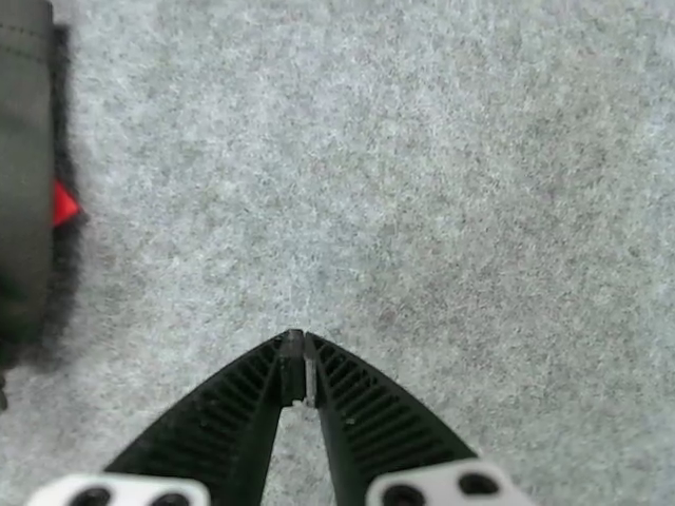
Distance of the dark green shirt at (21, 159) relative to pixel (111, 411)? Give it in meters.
0.081 meters.
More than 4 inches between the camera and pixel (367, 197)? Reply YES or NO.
YES.
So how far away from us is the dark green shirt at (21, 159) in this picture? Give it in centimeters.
13.8 centimeters.
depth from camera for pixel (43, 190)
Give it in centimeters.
13.9 centimeters.
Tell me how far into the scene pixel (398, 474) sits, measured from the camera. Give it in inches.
3.0 inches.
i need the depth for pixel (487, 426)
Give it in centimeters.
16.3 centimeters.
